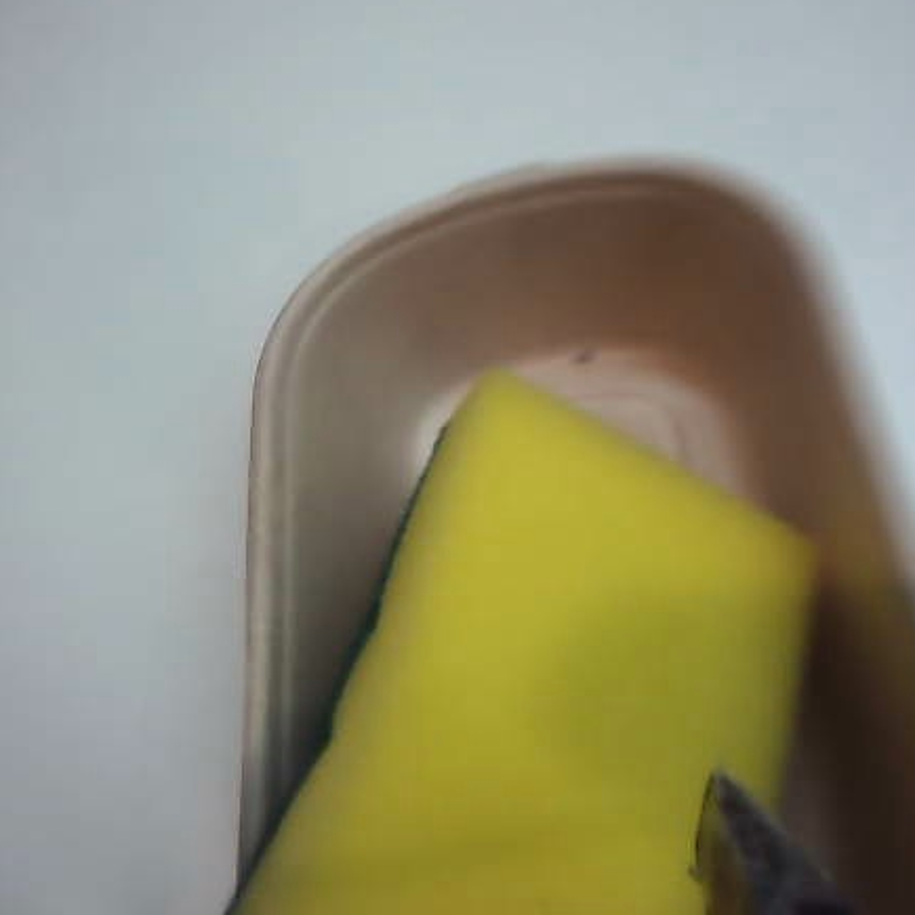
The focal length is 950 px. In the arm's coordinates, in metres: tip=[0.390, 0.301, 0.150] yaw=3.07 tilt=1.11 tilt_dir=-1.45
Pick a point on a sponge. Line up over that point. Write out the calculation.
Sponge: at (568, 663)
Spot straight below the gripper: (479, 840)
Offset right in the image ≈ 0.013 m
Offset up in the image ≈ 0.026 m
Image right, in the arm's axes = (cos(yaw), sin(yaw)) = (cos(3.07), sin(3.07)) = (-0.997, 0.072)
Image up, in the arm's axes = (-sin(yaw), cos(yaw)) = (-0.072, -0.997)
Move = offset right * image right + offset up * image up = 0.013 * (-0.997, 0.072) + 0.026 * (-0.072, -0.997) = (-0.015, -0.025) m
Goal = tip + move = (0.390, 0.301) + (-0.015, -0.025) = (0.375, 0.276) m
Length of the move = sqrt((-0.015)^2 + (-0.025)^2) = 0.029 m
Lined up to begin with (within 0.02 m)? 0.029 >= 0.02, so no
